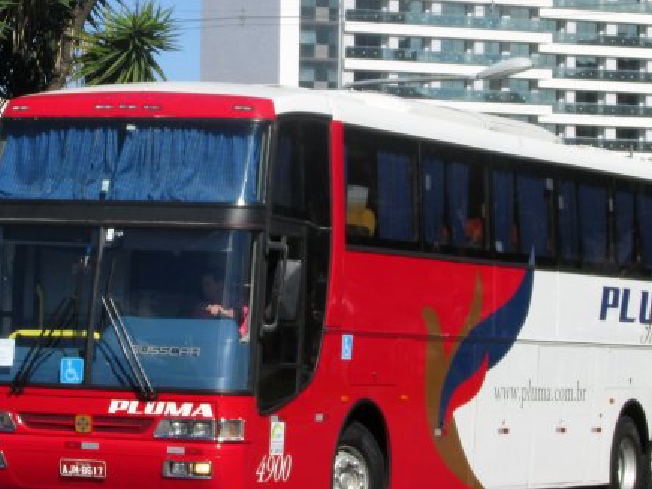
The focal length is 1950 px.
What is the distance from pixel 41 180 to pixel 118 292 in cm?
124

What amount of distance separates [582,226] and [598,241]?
41cm

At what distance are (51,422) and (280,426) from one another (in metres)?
1.75

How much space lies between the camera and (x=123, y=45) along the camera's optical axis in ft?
62.9

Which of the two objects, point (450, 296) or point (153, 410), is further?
point (450, 296)

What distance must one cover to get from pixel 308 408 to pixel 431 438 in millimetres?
2275

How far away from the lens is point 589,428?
20.4m

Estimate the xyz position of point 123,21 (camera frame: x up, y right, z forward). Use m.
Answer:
(2.20, -2.00, 19.23)

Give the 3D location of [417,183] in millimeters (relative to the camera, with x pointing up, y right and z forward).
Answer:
(542, 812, 17202)

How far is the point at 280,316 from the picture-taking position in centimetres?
1497

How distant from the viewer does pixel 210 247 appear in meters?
14.8

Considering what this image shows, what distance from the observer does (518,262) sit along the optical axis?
18914mm

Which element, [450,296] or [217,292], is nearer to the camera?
[217,292]

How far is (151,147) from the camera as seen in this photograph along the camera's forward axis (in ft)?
50.2

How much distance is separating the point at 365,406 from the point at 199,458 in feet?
7.51

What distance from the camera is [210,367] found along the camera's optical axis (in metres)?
14.6

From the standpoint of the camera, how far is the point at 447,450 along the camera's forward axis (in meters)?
17.6

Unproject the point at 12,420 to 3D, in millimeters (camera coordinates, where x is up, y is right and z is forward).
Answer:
(-1360, -2414, 15013)

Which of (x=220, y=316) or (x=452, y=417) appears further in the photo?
(x=452, y=417)

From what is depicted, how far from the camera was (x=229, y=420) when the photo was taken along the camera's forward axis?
14.5 meters

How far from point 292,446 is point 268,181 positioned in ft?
6.76
